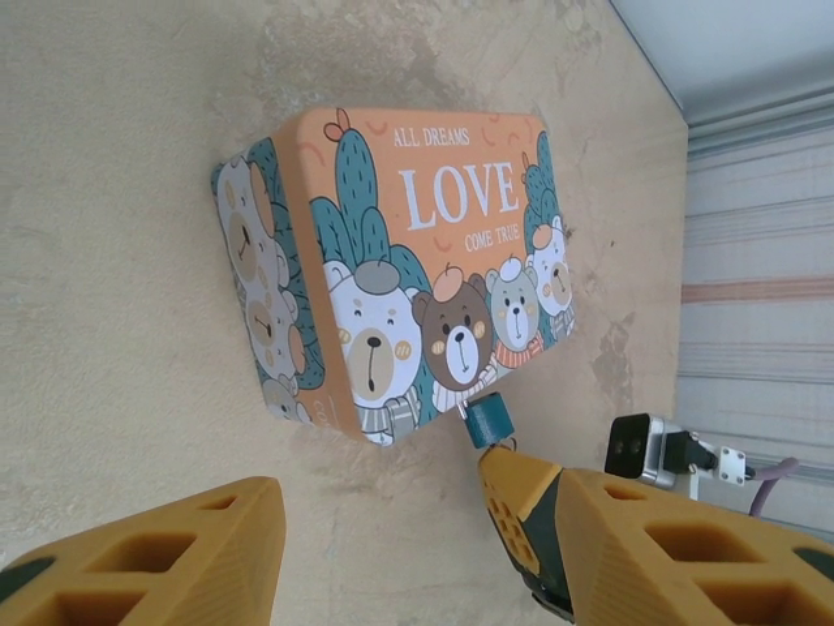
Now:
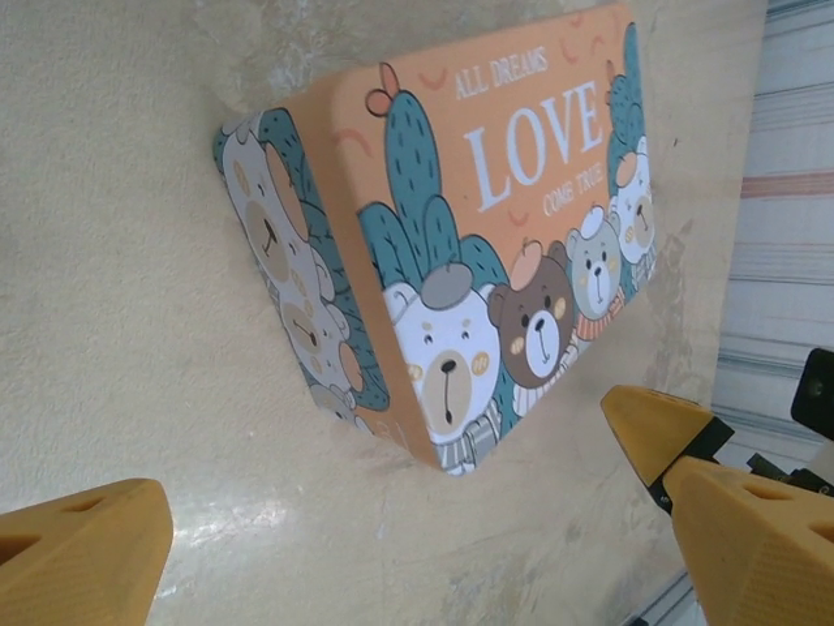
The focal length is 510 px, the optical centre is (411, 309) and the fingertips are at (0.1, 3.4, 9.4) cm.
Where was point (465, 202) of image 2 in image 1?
[397, 219]
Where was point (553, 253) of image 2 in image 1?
[473, 282]
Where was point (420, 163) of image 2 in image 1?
[361, 181]
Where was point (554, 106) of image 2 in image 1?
[475, 171]
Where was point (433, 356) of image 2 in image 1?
[361, 328]
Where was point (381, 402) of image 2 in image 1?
[318, 378]
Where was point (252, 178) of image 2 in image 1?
[237, 192]
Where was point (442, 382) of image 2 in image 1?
[367, 353]
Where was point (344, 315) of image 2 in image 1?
[294, 298]
